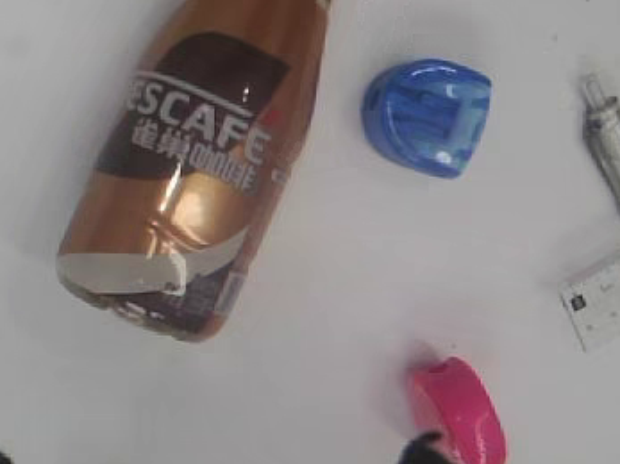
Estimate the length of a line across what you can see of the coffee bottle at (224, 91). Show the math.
Actual size ≈ 5.3 cm
Edges: (144, 57), (308, 128)
Apparent size = √((308 - 144)² + (128 - 57)²) = 179 px
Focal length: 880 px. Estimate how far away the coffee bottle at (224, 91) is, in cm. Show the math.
Distance from the camera = focal length × actual size / apparent size = 880 × 5.3 / 179 = 26.1 cm
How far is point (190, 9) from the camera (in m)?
0.256
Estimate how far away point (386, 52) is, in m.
0.306
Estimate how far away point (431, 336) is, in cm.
32.6
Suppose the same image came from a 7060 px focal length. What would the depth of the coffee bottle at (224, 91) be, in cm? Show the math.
Distance from the camera = focal length × actual size / apparent size = 7060 × 5.3 / 179 = 209.0 cm
